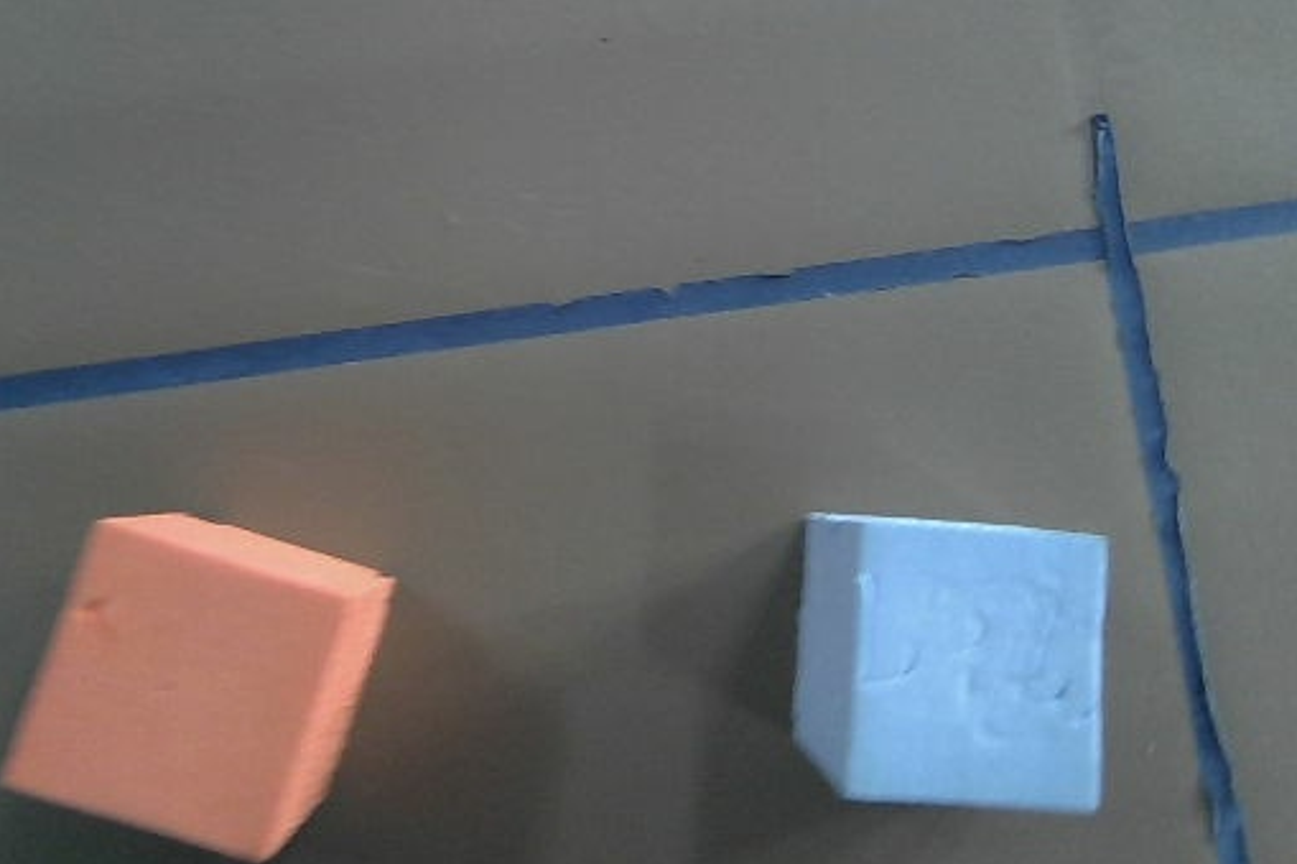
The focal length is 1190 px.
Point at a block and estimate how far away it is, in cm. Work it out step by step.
Pixel: (949, 684)
Endpoints: (944, 805), (959, 522)
Apparent size = sqrt((959 - 944)^2 + (805 - 522)^2) = 283 px
Actual size ≈ 6.2 cm
Distance from the camera = focal length * actual size / apparent size = 1190 * 6.2 / 283 = 26.1 cm
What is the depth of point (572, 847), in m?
0.32
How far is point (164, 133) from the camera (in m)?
0.34
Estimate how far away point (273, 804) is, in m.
0.26
